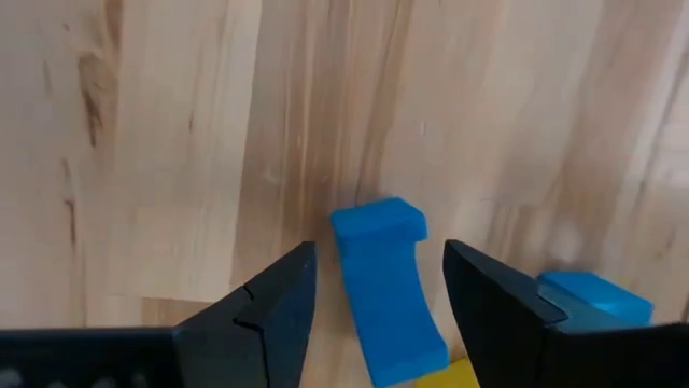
Between the yellow block at [463, 371] and the blue block at [606, 296], which has the larger pixel column number, counting from the image's left edge: the blue block at [606, 296] or the yellow block at [463, 371]?
Answer: the blue block
Which side of the yellow block at [463, 371] needs a block so the blue block at [606, 296] can't slide sideways into it, right or left, from the camera's view?
Answer: right
If y grows downward from the top of the photo, does the blue block at [606, 296] have a bigger y than the yellow block at [463, 371]?
Answer: no
